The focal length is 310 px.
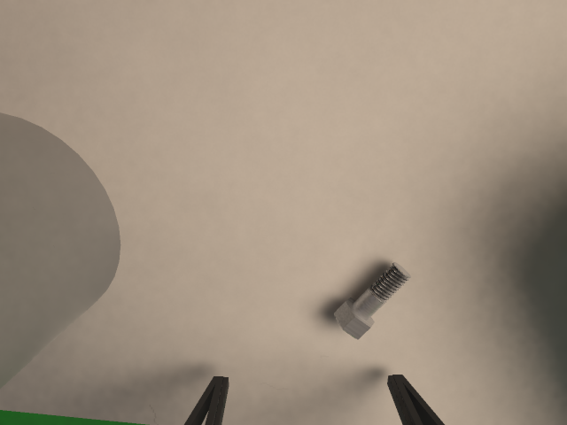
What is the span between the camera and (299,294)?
0.12 metres

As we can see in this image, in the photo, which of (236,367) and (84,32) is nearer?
(84,32)

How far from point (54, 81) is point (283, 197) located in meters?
0.09

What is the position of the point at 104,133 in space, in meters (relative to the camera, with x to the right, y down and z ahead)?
(-0.063, -0.028, 0.110)

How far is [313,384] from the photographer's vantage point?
13.8 cm

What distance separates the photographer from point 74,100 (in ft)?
0.35

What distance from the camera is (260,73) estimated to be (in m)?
0.10

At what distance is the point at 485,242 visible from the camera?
11.3cm

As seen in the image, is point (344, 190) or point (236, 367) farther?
point (236, 367)

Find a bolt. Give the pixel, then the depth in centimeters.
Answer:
[370, 302], 11.3 centimeters

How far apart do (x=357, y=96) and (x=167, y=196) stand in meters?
0.07

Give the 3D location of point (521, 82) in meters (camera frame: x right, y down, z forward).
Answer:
(0.074, -0.040, 0.097)

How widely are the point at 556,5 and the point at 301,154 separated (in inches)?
3.33

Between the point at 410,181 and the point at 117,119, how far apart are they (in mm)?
104

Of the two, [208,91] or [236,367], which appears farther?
[236,367]

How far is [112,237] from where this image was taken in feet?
0.38

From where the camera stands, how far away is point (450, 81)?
98 mm

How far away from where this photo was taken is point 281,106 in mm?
104
